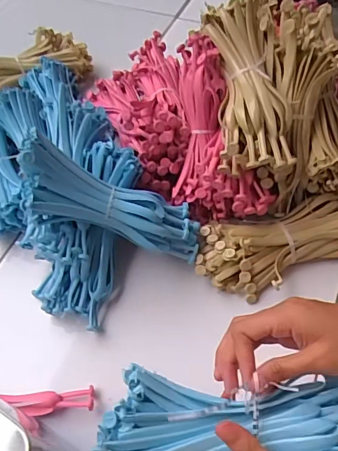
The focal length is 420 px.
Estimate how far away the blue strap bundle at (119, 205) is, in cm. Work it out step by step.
Endpoints: (17, 159), (198, 249)
Real size ≈ 22.6 cm
Size in the image = √((198 − 17)² + (249 − 159)²) = 202 px
Depth = focal length × real size ÷ size in the image = 420 × 22.6 ÷ 202 = 47.0 cm
